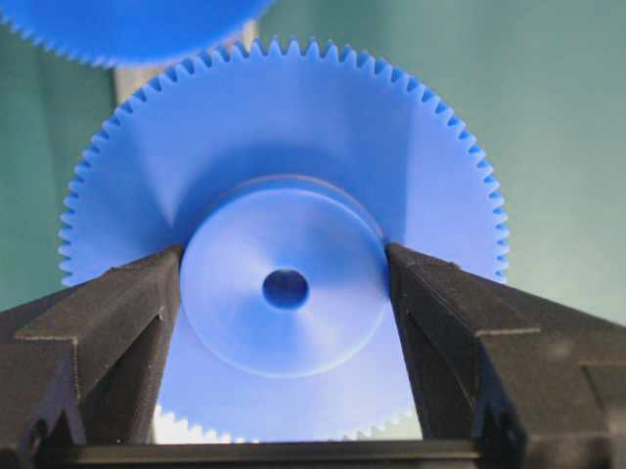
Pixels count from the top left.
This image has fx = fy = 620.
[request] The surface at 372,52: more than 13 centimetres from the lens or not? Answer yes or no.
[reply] yes
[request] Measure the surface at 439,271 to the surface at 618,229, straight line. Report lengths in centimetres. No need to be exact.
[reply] 25 centimetres
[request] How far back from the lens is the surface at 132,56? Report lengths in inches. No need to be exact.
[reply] 10 inches
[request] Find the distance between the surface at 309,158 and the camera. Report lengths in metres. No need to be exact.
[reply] 0.16 metres
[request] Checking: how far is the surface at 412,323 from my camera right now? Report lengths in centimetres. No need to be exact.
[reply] 14 centimetres
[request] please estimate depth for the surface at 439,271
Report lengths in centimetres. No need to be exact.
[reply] 13 centimetres
